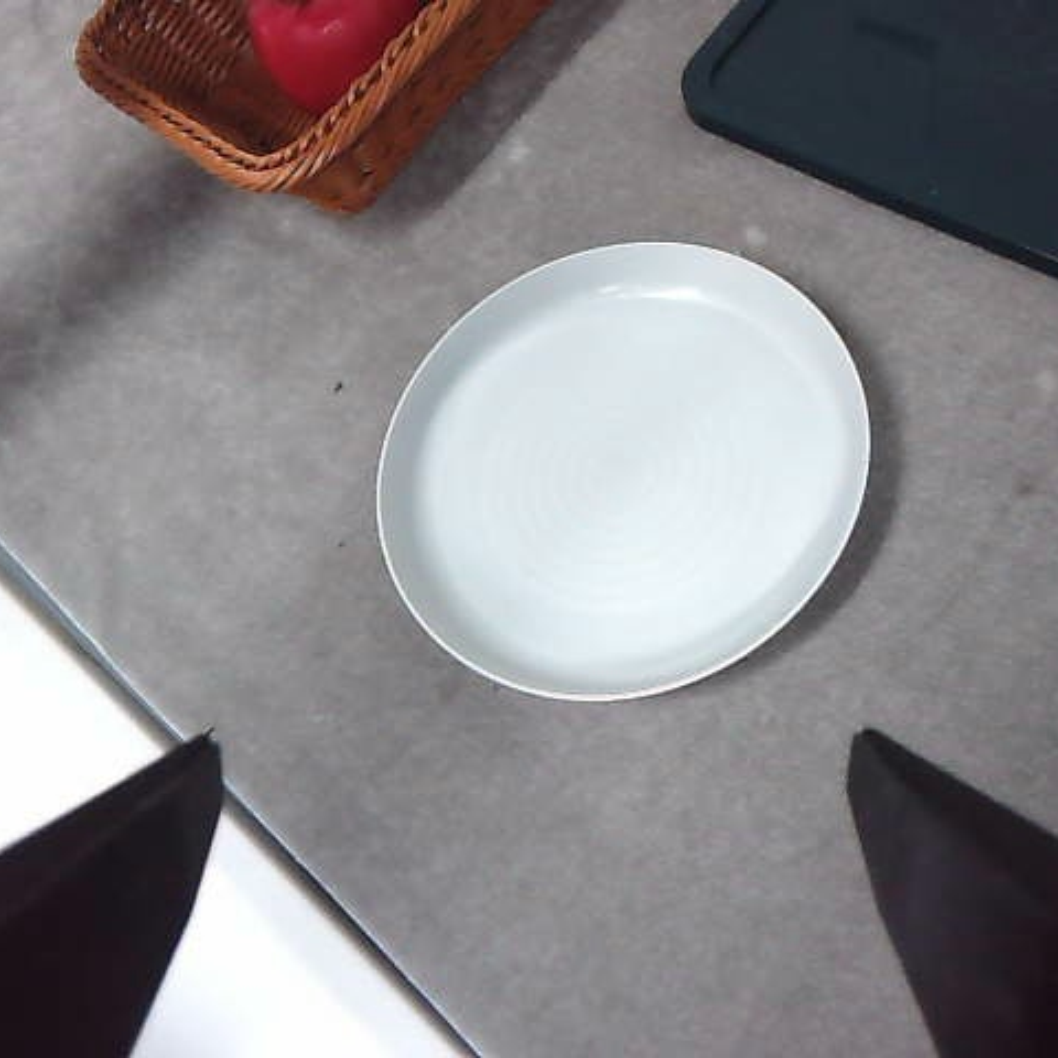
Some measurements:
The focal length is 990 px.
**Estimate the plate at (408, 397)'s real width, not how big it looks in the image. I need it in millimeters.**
I'd put it at 185 mm.

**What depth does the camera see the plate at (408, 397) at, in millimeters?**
The plate at (408, 397) sits about 405 mm away.

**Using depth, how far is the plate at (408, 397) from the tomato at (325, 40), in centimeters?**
17.4 cm or so.

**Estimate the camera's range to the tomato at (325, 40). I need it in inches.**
I'd estimate 17.5 in.

